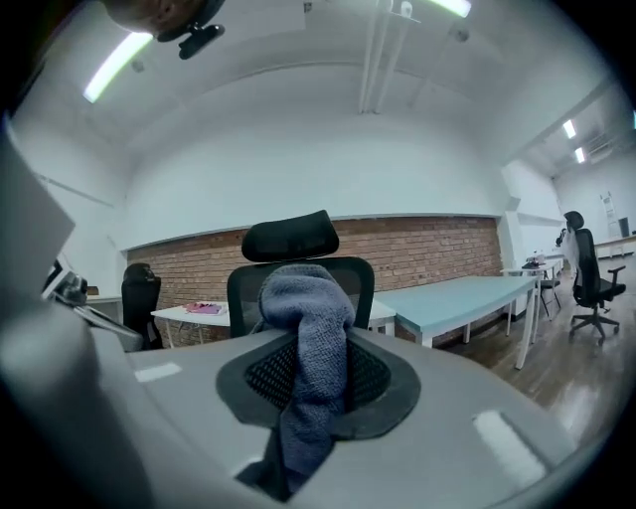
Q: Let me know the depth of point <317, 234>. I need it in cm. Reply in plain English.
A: Along the camera's viewing axis, point <317, 234> is 46 centimeters out.
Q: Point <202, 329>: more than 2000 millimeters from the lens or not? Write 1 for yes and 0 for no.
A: 0
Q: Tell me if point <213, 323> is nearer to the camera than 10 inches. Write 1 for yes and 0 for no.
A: 0
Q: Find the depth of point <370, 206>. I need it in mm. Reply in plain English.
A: The camera sees point <370, 206> at a depth of 1217 millimeters.
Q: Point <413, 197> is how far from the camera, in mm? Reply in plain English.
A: Point <413, 197> lies at roughly 1219 millimeters from the camera.
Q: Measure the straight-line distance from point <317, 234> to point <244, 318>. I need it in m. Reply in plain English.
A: As the crow flies, point <317, 234> to point <244, 318> is 0.37 meters.
